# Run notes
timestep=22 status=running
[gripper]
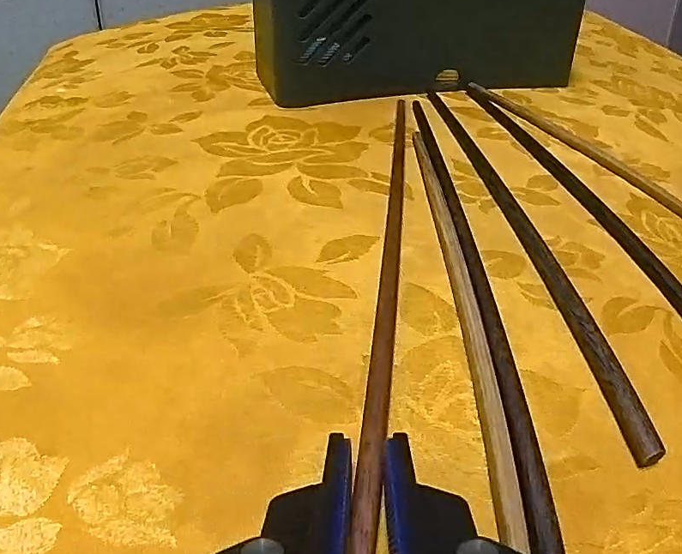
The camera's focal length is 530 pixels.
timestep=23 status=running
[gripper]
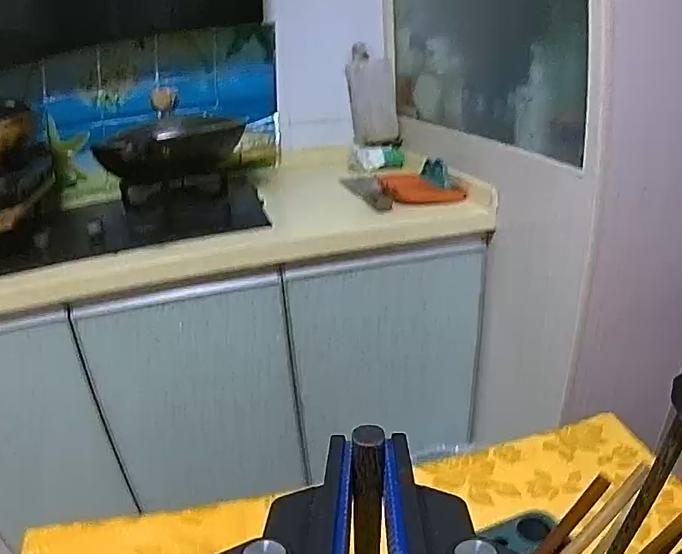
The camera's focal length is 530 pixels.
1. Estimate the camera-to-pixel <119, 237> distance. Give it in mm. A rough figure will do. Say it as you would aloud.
Eight hundred ninety-eight millimetres
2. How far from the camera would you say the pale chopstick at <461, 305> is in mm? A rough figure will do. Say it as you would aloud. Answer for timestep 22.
One hundred sixty-six millimetres
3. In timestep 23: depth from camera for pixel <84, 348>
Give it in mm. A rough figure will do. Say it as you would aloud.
Eight hundred eleven millimetres
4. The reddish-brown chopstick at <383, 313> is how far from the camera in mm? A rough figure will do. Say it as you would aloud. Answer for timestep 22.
One hundred sixty-seven millimetres
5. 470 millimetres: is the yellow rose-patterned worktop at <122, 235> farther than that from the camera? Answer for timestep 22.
No
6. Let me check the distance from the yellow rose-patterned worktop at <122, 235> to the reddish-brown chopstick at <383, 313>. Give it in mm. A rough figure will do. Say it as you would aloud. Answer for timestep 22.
One hundred ten millimetres
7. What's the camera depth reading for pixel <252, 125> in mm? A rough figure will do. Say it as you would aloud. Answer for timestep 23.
One thousand two hundred ninety-nine millimetres
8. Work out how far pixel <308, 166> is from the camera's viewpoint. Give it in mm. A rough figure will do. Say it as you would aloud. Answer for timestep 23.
One thousand three hundred forty millimetres
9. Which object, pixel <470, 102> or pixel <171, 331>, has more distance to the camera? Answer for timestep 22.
Pixel <470, 102>
